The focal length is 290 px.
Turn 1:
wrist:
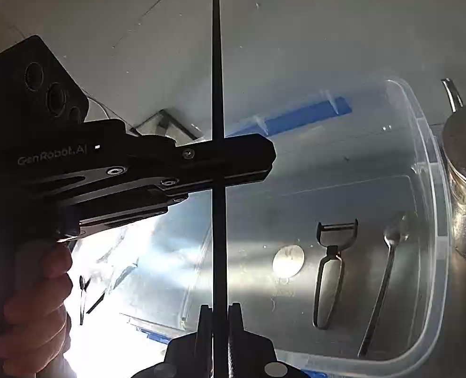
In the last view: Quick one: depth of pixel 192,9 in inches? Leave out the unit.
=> 11.9
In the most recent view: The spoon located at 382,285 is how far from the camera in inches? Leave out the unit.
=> 12.0
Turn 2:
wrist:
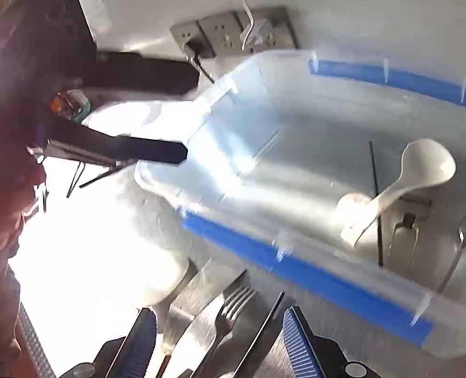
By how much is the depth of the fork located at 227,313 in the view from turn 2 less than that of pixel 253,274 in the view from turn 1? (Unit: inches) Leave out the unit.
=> 4.0
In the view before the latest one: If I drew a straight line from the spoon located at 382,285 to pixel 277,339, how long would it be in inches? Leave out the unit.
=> 6.3
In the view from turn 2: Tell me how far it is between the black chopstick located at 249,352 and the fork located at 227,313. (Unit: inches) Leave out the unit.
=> 2.2
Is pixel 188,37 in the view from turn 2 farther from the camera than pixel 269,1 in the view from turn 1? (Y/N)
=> Y
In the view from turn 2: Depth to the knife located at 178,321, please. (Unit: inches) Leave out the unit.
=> 13.9
